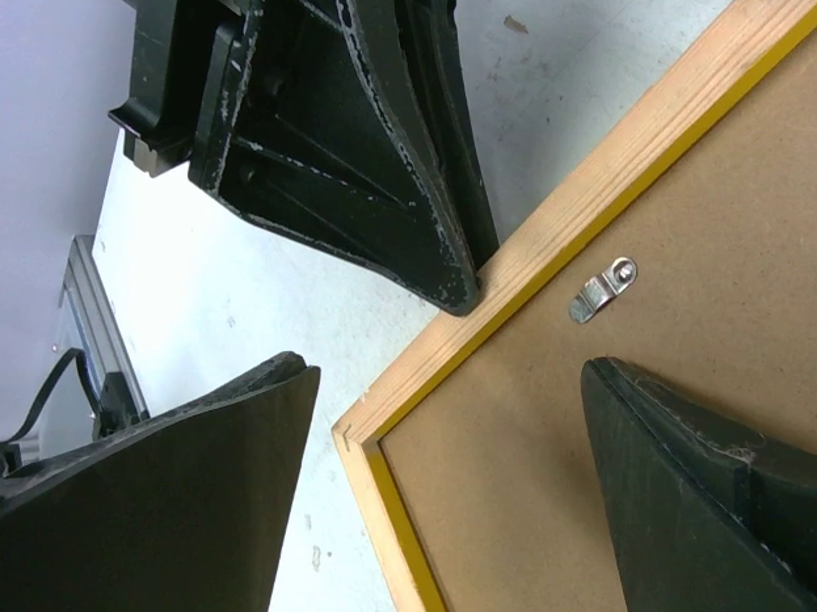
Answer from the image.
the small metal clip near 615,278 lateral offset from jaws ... Right by 2 inches.
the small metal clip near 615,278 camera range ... 6 inches.
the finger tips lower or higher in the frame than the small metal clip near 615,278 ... Lower.
